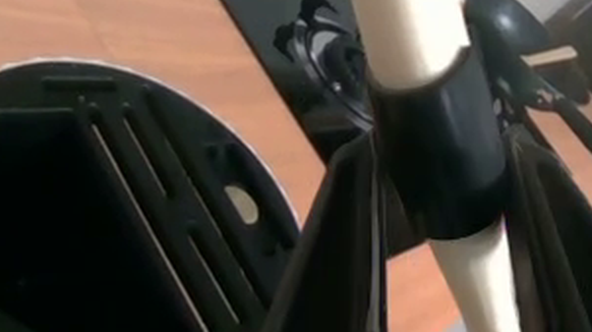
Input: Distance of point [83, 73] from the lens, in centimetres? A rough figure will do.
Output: 23 centimetres
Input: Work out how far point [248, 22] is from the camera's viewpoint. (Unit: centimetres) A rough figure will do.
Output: 75 centimetres
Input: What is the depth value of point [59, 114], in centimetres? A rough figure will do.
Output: 21 centimetres
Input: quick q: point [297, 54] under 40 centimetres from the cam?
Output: no
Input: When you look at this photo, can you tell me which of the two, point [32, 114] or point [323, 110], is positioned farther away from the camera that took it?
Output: point [323, 110]
